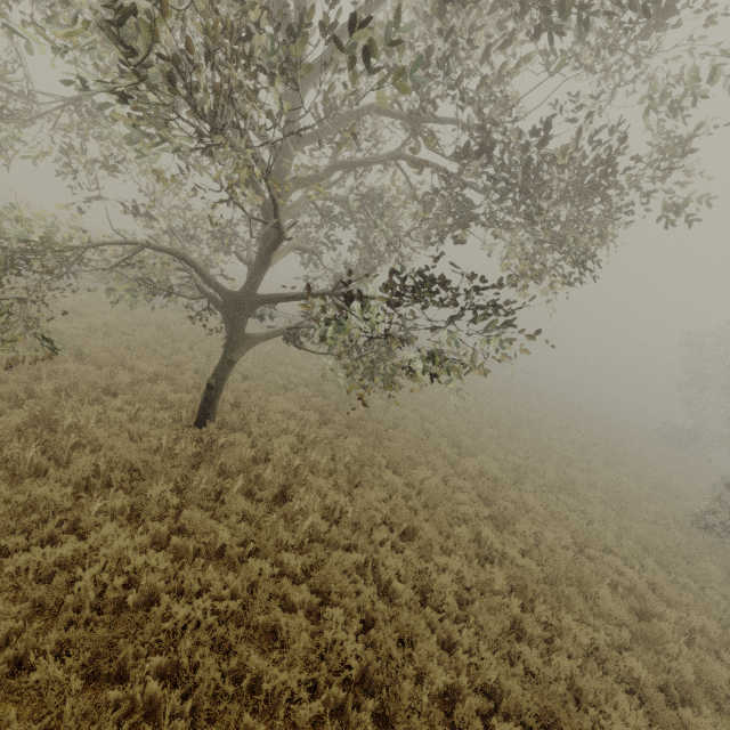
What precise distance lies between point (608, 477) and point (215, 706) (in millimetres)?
18716

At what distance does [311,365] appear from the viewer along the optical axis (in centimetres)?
1869

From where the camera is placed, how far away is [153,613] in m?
5.02

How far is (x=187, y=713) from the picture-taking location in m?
3.93

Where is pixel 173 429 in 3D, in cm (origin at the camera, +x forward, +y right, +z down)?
(901, -472, 159)

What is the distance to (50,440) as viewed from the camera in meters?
6.86

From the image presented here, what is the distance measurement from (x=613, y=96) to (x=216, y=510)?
11188mm

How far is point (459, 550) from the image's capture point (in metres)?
8.28

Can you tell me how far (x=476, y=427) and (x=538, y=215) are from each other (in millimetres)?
13710

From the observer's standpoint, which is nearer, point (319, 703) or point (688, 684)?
point (319, 703)

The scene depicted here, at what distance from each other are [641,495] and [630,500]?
2.58 meters

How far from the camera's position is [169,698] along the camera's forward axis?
412 cm

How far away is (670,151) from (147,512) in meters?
12.1

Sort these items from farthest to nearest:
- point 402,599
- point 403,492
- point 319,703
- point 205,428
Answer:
point 403,492, point 205,428, point 402,599, point 319,703

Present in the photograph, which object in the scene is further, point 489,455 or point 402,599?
point 489,455

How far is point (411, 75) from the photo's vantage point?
11.8 feet

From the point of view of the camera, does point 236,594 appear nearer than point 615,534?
Yes

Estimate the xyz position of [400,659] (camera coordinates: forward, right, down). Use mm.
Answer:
(5160, 508, 4168)

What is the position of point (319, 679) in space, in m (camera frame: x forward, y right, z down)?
(4.63, -0.57, 3.99)

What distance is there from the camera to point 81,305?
14.9 m

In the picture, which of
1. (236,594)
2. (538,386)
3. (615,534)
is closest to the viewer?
(236,594)

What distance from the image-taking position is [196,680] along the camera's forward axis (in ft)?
13.4

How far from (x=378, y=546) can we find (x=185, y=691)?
4.11 m
